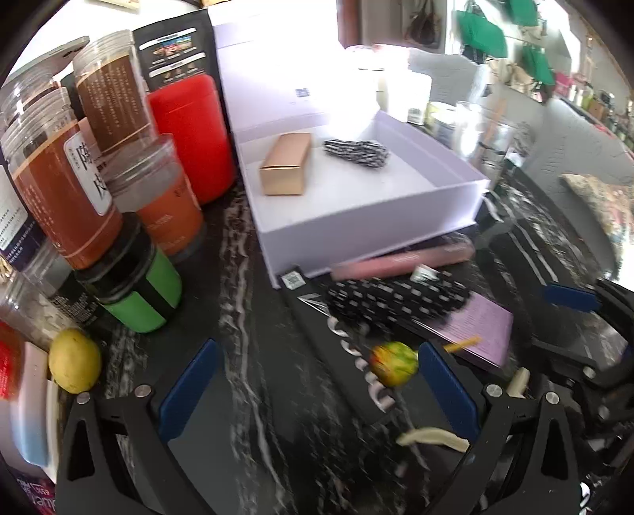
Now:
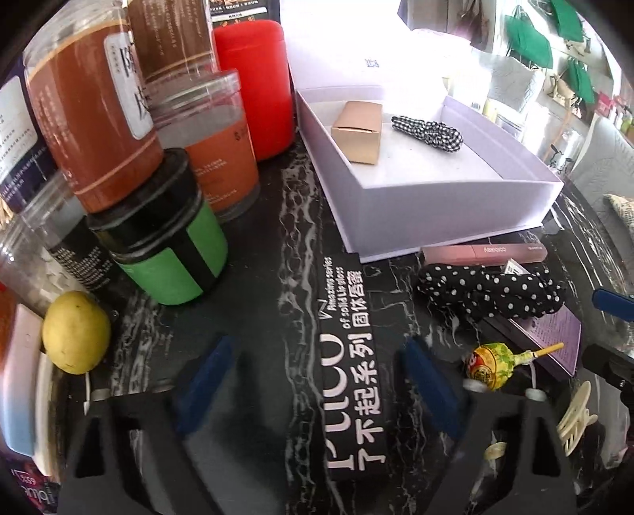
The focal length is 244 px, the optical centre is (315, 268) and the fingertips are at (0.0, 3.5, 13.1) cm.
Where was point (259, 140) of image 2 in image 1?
[201, 187]
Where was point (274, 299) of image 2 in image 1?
[216, 321]
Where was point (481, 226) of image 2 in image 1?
[400, 237]
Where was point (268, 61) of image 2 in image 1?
[202, 115]
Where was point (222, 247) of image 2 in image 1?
[176, 283]
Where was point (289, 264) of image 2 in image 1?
[227, 292]
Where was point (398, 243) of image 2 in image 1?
[318, 264]
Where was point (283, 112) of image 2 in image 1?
[219, 158]
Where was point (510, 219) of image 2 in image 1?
[431, 224]
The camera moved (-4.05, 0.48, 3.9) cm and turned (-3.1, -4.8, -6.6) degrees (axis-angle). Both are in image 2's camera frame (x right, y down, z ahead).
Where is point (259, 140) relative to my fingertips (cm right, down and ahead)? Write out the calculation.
Same point in image 1: (201, 187)
Lens distortion: too large to triangulate
Depth: about 21.2 cm
Right of the camera: about -5.6 cm
Down from the camera: about -12.6 cm
From the fingertips = (right, down, depth) - fingertips = (-5.6, -12.6, 21.2) - (0.0, 3.5, 13.1) = (-5.6, -16.1, 8.1) cm
Would the fingertips close on that exact spot? no
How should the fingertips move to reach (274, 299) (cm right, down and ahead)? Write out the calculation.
Same point in image 1: (216, 321)
Lens distortion: too large to triangulate
Depth: about 14.4 cm
Right of the camera = (x - centre x) * depth / focal length = (274 - 315) * 14.4 / 244 = -2.4 cm
Down from the camera = (y - centre y) * depth / focal length = (299 - 268) * 14.4 / 244 = 1.8 cm
From the fingertips = (right, down, depth) - fingertips = (-2.4, 1.8, 14.4) - (0.0, 3.5, 13.1) = (-2.4, -1.7, 1.3) cm
Would the fingertips close on that exact spot? no
